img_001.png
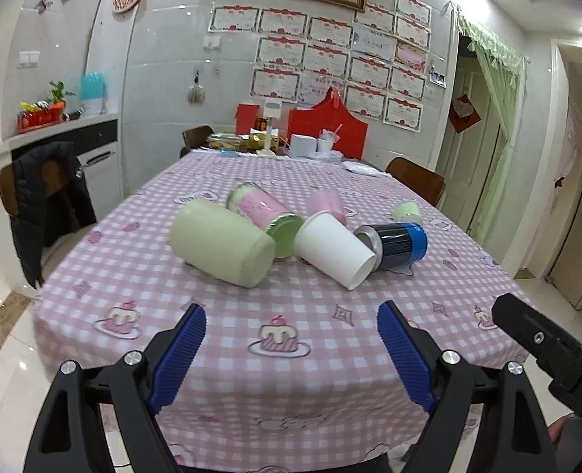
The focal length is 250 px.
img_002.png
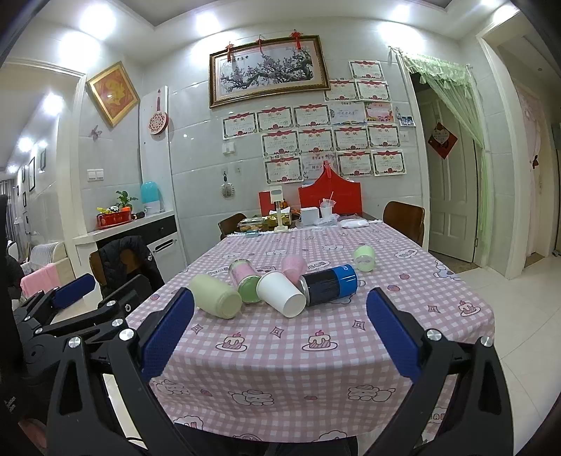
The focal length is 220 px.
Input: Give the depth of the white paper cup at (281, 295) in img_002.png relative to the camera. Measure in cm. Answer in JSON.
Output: {"estimate_cm": 39.0}
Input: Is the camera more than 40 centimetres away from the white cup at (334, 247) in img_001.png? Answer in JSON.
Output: {"estimate": false}
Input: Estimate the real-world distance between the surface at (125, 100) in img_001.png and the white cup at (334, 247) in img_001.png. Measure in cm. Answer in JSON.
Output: {"estimate_cm": 163.6}
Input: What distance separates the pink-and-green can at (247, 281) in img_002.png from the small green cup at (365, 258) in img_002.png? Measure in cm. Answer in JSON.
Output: {"estimate_cm": 30.2}
